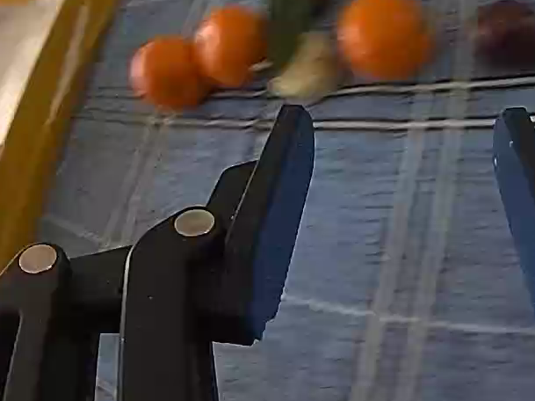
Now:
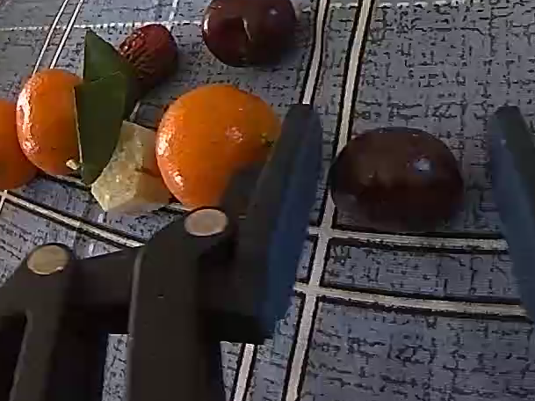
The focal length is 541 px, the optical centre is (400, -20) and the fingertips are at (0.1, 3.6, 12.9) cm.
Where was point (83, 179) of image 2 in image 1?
[264, 81]
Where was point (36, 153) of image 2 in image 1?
[218, 69]
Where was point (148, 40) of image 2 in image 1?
out of view
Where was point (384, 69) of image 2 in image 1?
out of view
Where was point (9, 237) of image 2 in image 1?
[177, 151]
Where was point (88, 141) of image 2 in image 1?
[274, 46]
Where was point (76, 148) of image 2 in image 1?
[264, 53]
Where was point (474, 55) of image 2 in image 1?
out of view
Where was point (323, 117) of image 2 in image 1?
[450, 15]
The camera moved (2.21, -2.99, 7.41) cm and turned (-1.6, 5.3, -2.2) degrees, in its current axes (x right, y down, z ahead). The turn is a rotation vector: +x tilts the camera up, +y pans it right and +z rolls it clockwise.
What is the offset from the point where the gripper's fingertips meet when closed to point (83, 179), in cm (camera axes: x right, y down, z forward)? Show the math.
Match in image 1: (264, 81)
Lens distortion: too large to triangulate
Depth by eye ≈ 13.5 cm
Right of the camera ≈ -9.6 cm
Down from the camera ≈ 6.0 cm
Offset = (right, down, depth) - fingertips = (-9.6, 6.0, 13.5) - (0.1, 3.6, 12.9) = (-9.7, 2.4, 0.6) cm
Would closing now pinch that exact spot? no
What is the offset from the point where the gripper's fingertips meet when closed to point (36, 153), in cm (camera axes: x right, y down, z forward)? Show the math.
Match in image 1: (218, 69)
Lens distortion: too large to triangulate
Depth by eye ≈ 14.5 cm
Right of the camera ≈ -12.2 cm
Down from the camera ≈ 5.8 cm
Offset = (right, down, depth) - fingertips = (-12.2, 5.8, 14.5) - (0.1, 3.6, 12.9) = (-12.3, 2.2, 1.6) cm
Would closing now pinch that exact spot? no
